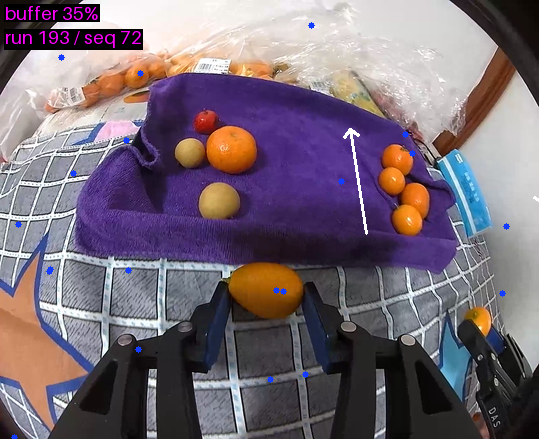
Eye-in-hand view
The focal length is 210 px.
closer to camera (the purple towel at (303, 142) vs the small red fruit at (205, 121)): the small red fruit
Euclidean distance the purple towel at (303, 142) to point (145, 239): 7 inches
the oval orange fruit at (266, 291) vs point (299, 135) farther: point (299, 135)
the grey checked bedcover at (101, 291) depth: 4 inches
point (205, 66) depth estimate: 8 inches
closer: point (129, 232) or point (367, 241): point (129, 232)
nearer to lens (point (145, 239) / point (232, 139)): point (145, 239)
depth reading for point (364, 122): 9 inches
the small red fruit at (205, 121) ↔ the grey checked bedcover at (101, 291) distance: 7 inches
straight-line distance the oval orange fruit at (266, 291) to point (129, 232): 3 inches
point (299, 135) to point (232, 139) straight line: 4 inches
